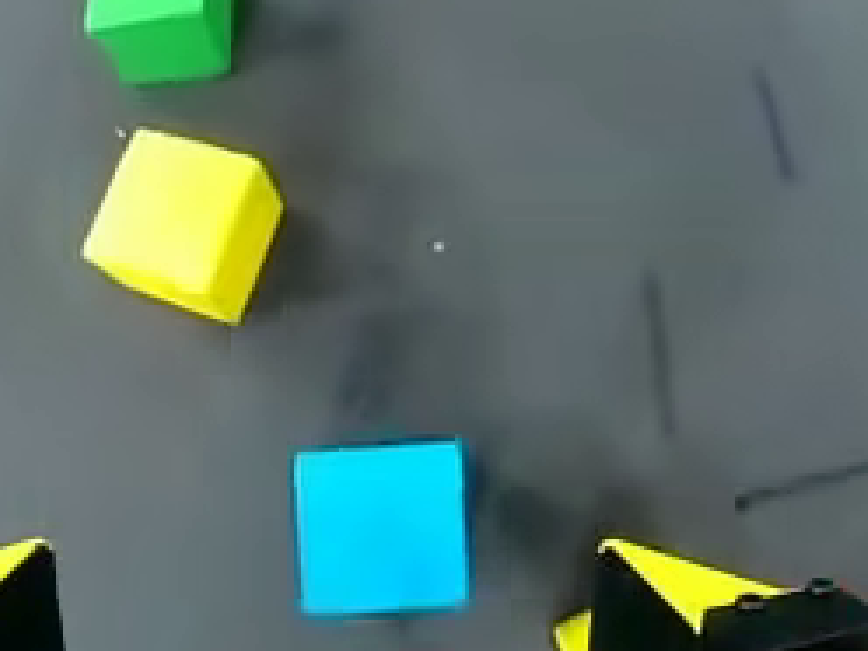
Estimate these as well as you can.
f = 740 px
**Which of the yellow cube at <194, 211> or the blue cube at <379, 509> survives longer if the picture is cropped downward from its top?**
the blue cube

**To approach the yellow cube at <194, 211> from the side away from the blue cube at <379, 509>, do I come in from the right or left, in the camera view?**
left

**If the robot turns its camera a little to the right, does the yellow cube at <194, 211> move toward the middle of the view?**
no

